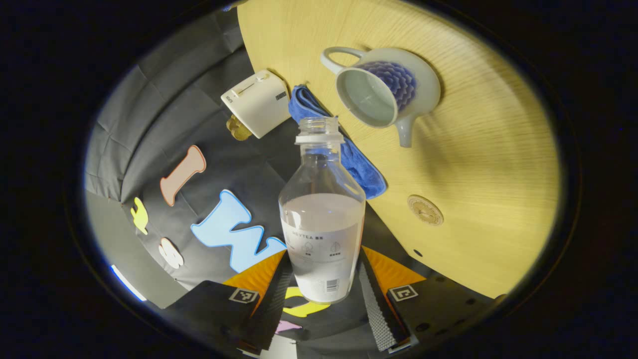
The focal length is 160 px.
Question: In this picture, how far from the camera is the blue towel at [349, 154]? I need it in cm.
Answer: Relative to the camera, the blue towel at [349, 154] sits at a depth of 38.7 centimetres.

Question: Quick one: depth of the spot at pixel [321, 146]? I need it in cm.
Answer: From the viewpoint of this photo, the spot at pixel [321, 146] is 10.2 centimetres away.

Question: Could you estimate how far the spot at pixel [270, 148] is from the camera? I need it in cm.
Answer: The spot at pixel [270, 148] sits 53.8 centimetres from the camera.

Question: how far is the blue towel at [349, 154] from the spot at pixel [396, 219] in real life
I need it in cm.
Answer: The distance separating the spot at pixel [396, 219] and the blue towel at [349, 154] is roughly 29.8 centimetres.

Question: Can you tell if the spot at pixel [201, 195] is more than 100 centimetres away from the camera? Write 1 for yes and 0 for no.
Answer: 0

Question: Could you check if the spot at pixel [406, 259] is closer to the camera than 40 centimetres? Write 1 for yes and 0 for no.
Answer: 0

